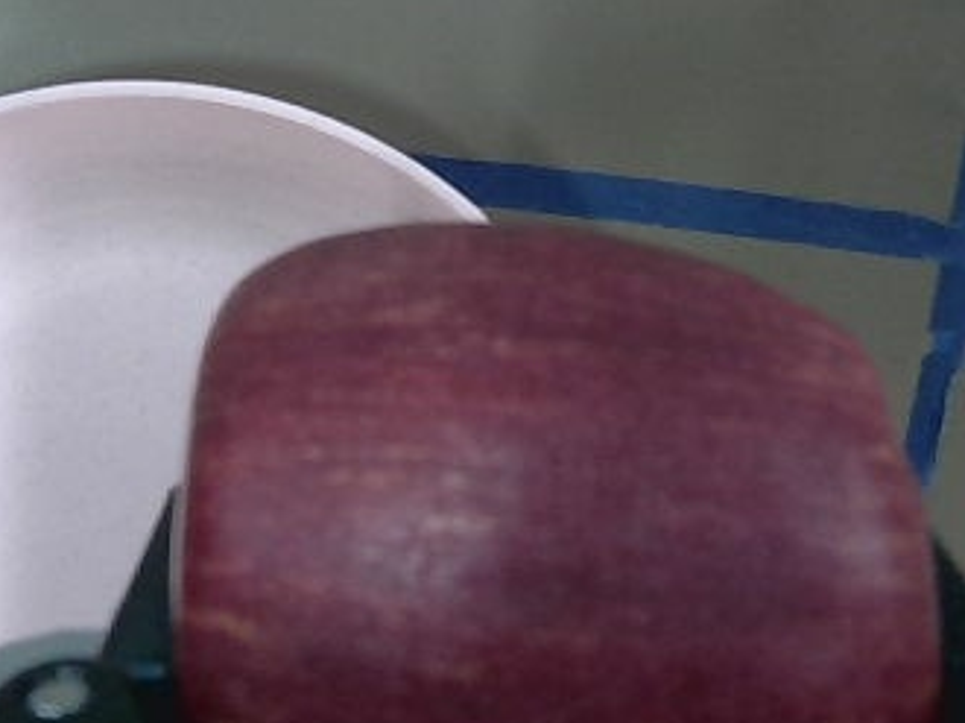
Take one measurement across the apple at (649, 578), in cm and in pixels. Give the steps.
True span ≈ 6.7 cm
Endpoints: (176, 578), (931, 578)
Span in pixels = 931 − 176 = 755 px
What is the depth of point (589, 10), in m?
0.29
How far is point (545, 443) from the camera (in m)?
0.12
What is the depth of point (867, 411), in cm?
13.1
